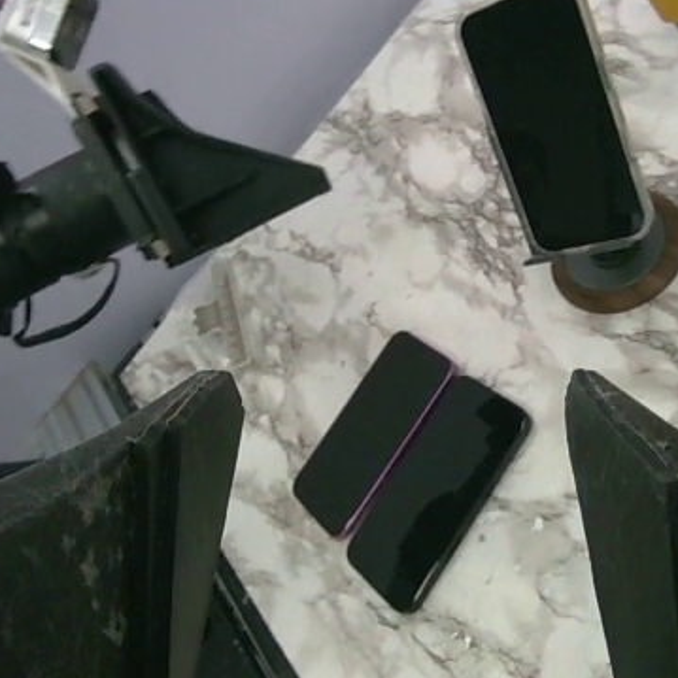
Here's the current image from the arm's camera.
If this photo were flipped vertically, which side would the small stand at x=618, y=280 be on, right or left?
right
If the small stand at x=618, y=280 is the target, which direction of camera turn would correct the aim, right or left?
right
